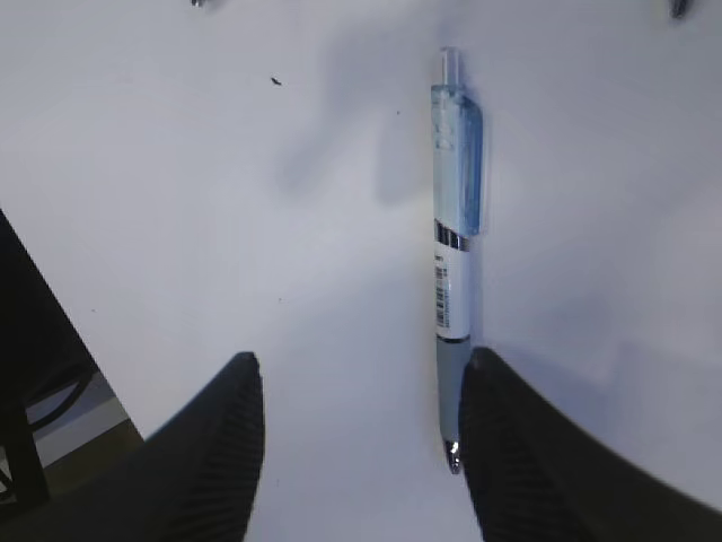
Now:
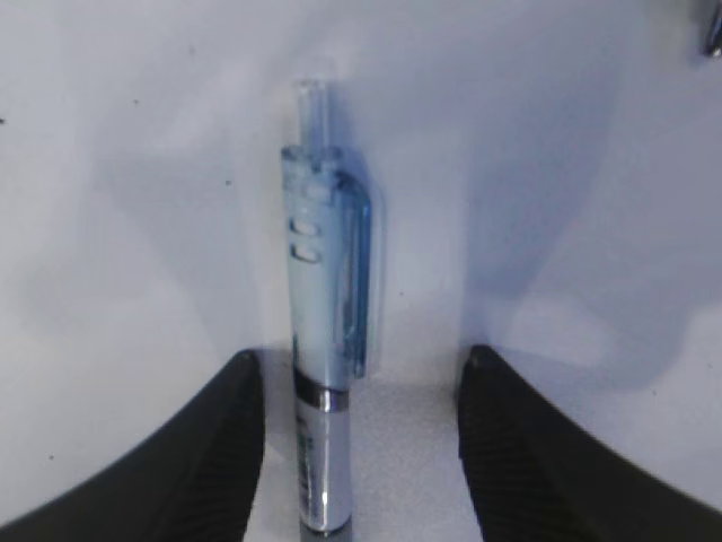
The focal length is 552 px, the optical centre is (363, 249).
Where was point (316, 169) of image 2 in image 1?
[452, 94]
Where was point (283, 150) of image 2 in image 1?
[432, 86]
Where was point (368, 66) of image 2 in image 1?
[481, 38]
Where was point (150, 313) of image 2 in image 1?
[349, 197]
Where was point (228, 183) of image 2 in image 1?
[398, 113]
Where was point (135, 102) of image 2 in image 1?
[352, 68]
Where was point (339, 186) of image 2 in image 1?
[464, 105]
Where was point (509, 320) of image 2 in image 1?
[572, 194]
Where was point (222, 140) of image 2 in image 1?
[397, 87]
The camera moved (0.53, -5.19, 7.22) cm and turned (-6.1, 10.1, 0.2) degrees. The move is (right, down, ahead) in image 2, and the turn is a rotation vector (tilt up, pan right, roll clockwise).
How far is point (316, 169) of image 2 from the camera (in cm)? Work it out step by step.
In image 1: (452, 94)
Lens distortion: small
Corrected for the turn = (452, 94) rotated by (6.1, -10.1, -0.2) degrees = (355, 31)
Disparity in y = 31 − 169 = -138 px
Pixels from centre = 31 − 249 = -218 px
Depth = (focal length × move down − pixels from centre × move ahead) / disparity = (552 × (-5.19) − (-218) × 7.22) / (-138) = (-2864.88 − (-1573.96)) / (-138) = -1290.92 / (-138) = 9.4 cm
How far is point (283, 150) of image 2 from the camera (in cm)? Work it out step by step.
In image 1: (432, 86)
Lens distortion: small
Corrected for the turn = (432, 86) rotated by (6.1, -10.1, -0.2) degrees = (334, 21)
Disparity in y = 21 − 150 = -129 px
Pixels from centre = 21 − 249 = -228 px
Depth = (focal length × move down − pixels from centre × move ahead) / disparity = (552 × (-5.19) − (-228) × 7.22) / (-129) = (-2864.88 − (-1646.16)) / (-129) = -1218.72 / (-129) = 9.4 cm
